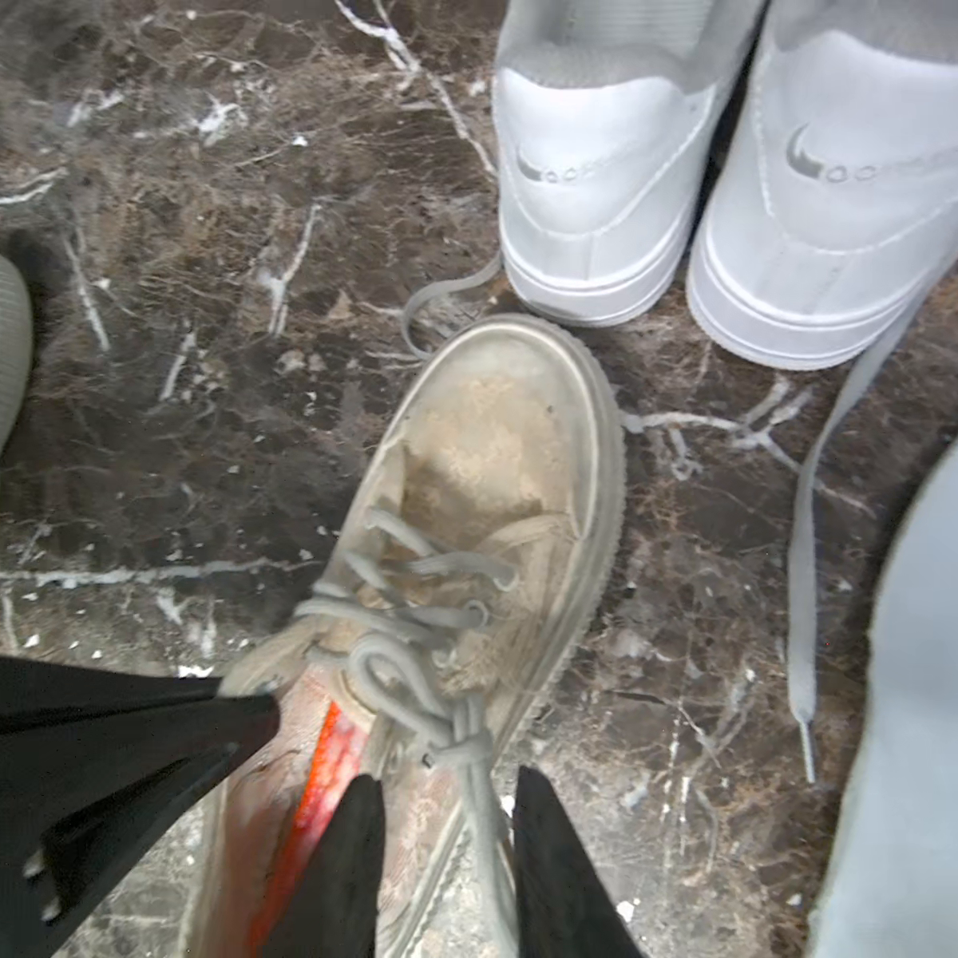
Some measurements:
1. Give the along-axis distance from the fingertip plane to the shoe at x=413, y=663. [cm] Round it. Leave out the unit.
5
